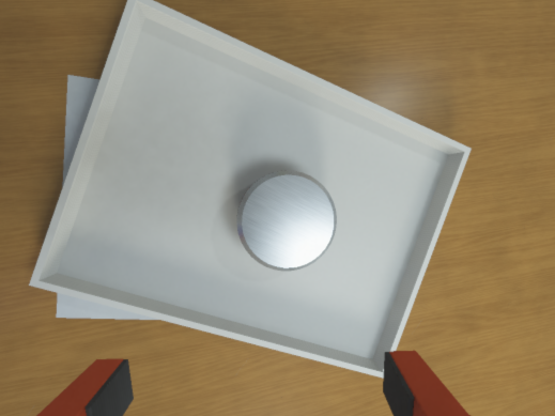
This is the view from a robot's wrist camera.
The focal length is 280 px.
Q: What's the range from the camera to the tray at column 194, row 172?
A. 25.1 cm
B. 49.8 cm
C. 35.3 cm
D. 70.1 cm
A: A. 25.1 cm
Q: What's the range from the camera to the can at column 287, row 220?
A. 36.3 cm
B. 22.8 cm
A: B. 22.8 cm
Q: What's the range from the camera to the surface at column 540, row 167?
A. 59.6 cm
B. 14.8 cm
C. 29.7 cm
D. 7.4 cm
A: C. 29.7 cm
Q: What's the range from the camera to the surface at column 59, row 307?
A. 24.6 cm
B. 37.4 cm
A: A. 24.6 cm
Q: What's the range from the camera to the surface at column 298, row 126?
A. 26.0 cm
B. 48.8 cm
A: A. 26.0 cm
Q: What's the range from the camera to the surface at column 257, row 39?
A. 3.8 cm
B. 7.1 cm
C. 13.5 cm
D. 25.4 cm
A: D. 25.4 cm
